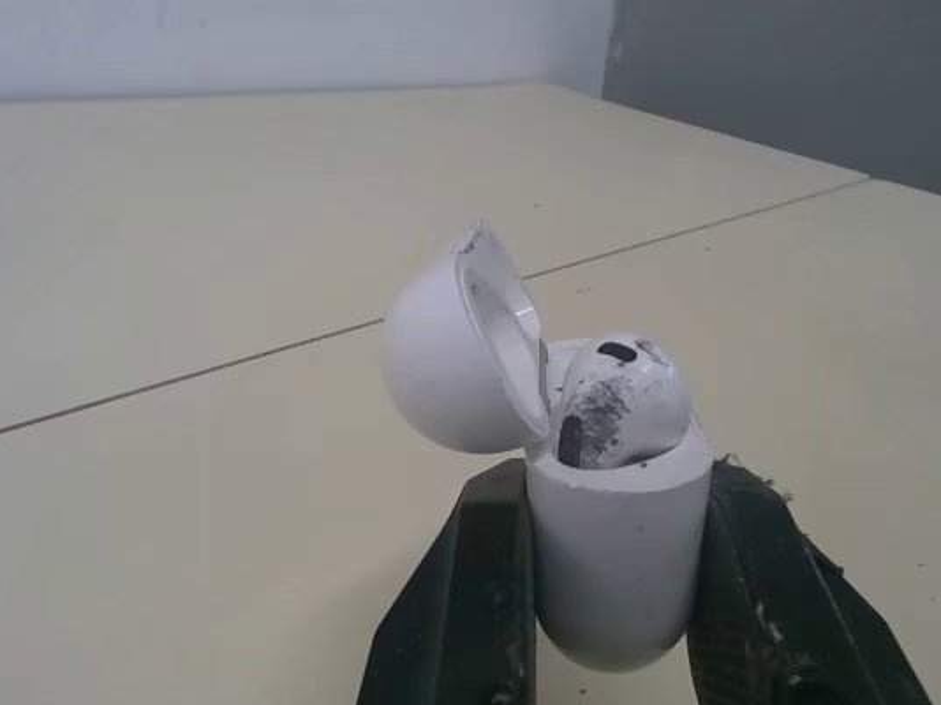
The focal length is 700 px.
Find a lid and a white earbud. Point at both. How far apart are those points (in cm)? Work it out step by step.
Lid: pixel (464, 348), depth ≈ 6.6 cm
White earbud: pixel (624, 400), depth ≈ 7.0 cm
Gap across the image ≈ 1.6 cm
Depth gap = 7.0 - 6.6 = 0.4 cm
Total distance = √(gap across the image² + depth gap²) = √(1.6² + 0.4²) = 1.6 cm
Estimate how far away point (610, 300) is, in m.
0.303
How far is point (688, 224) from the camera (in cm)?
41.2
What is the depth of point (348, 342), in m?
0.252
